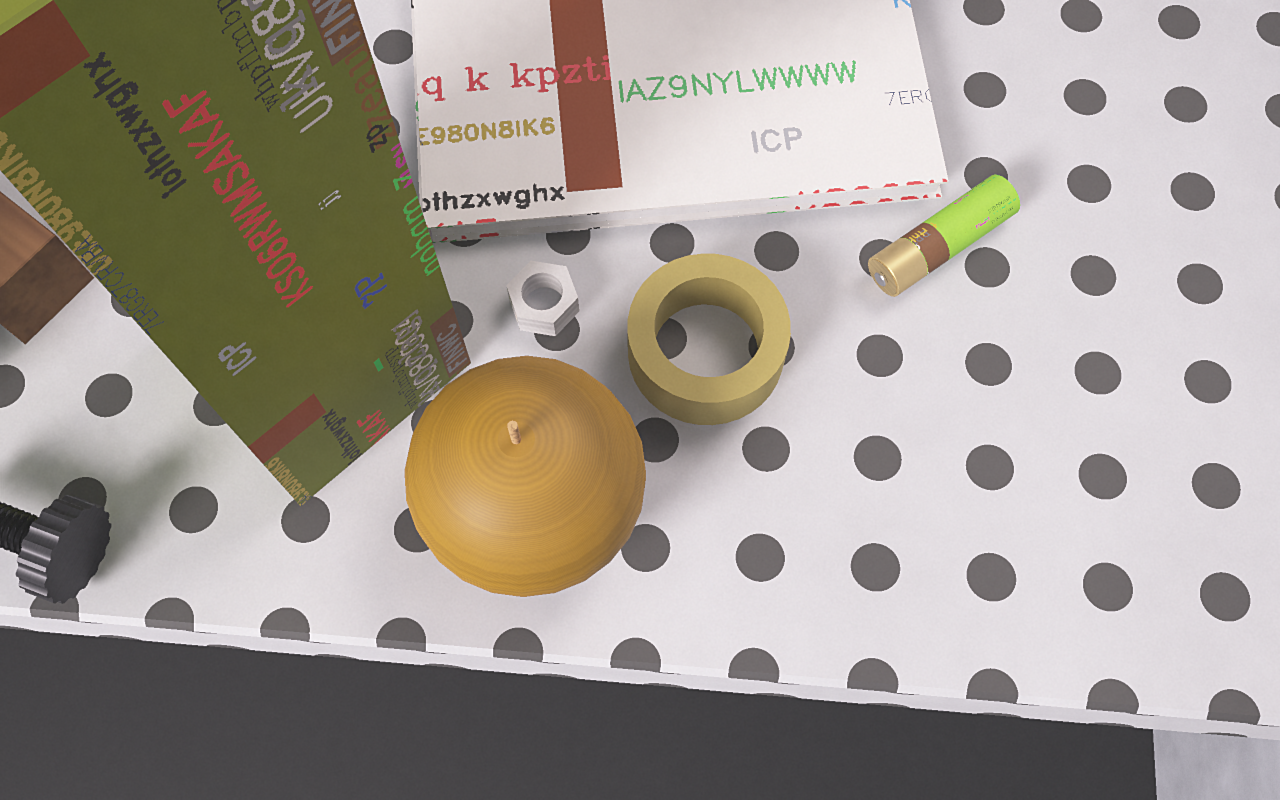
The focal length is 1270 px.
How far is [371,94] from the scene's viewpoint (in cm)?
25.1

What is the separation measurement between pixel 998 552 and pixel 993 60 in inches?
6.69

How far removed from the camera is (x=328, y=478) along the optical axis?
0.369 metres

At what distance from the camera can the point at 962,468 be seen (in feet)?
1.226

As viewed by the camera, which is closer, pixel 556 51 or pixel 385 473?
pixel 385 473

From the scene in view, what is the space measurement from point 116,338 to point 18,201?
0.062 meters

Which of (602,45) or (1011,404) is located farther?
(602,45)

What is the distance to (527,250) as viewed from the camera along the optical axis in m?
0.400

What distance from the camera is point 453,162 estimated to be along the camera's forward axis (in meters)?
0.399

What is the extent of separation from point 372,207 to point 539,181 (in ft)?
0.399

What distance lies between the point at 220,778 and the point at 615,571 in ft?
2.819

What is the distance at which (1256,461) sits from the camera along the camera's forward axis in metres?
0.374

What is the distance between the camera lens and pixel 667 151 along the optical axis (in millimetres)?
401

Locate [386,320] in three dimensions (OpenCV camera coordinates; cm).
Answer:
(-6.5, -2.0, 32.4)

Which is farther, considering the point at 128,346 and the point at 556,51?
the point at 556,51

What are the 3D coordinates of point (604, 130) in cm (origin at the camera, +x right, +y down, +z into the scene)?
(-1.1, -8.6, 40.3)

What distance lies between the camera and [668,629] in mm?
357
